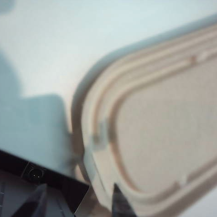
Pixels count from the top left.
Input: Length of the straight line joining the lid at (169, 131) and the spot at (176, 23) (mm)?
Output: 79 mm
Input: the spot at (17, 89) further from lens than the lid at (169, 131)
Output: no
Input: need distance the spot at (160, 75) to the spot at (38, 94)
(in mm)
Output: 82 mm
Input: Looking at this photo, what's the depth of the spot at (162, 87) (mm)?
Output: 148 mm
Input: Tell me how far into the scene the spot at (160, 75) sits, measured from the camera. (in mm)
Output: 145 mm
Input: distance from the spot at (197, 189) to the spot at (194, 168) (mm)?
Output: 22 mm
Input: Is the spot at (176, 23) more in the foreground than the spot at (194, 168)?
Output: yes
